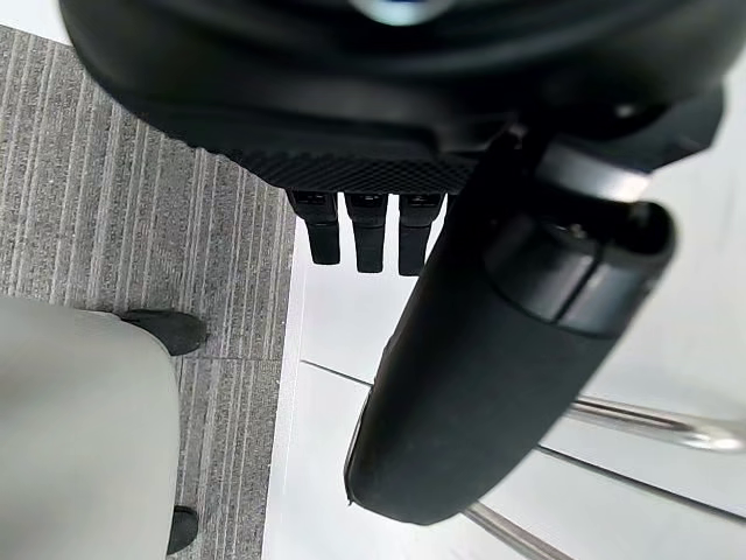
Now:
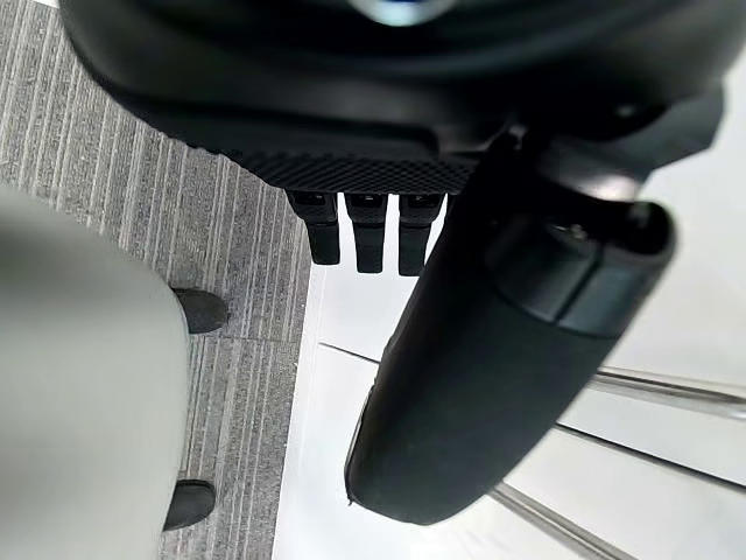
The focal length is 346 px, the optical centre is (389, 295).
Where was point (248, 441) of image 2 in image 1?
[231, 463]
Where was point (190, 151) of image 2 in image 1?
[164, 171]
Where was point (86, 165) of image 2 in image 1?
[55, 188]
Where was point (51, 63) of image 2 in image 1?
[17, 86]
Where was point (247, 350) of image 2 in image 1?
[227, 370]
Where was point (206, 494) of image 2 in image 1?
[189, 520]
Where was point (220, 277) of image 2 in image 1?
[197, 297]
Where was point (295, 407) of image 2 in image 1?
[278, 426]
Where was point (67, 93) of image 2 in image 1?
[33, 117]
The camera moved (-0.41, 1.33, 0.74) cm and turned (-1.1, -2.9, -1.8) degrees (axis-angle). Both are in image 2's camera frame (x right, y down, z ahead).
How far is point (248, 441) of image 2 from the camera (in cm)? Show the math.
Same point in image 1: (231, 463)
Lens distortion: small
Corrected for the turn = (231, 463) rotated by (1.1, 2.9, 1.8) degrees = (248, 447)
Parallax in y = 447 - 441 = 6 px, too small to triangulate
Estimated depth: about 61.2 cm
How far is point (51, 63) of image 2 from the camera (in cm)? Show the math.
Same point in image 1: (17, 86)
Lens distortion: too large to triangulate
Estimated depth: about 50.2 cm
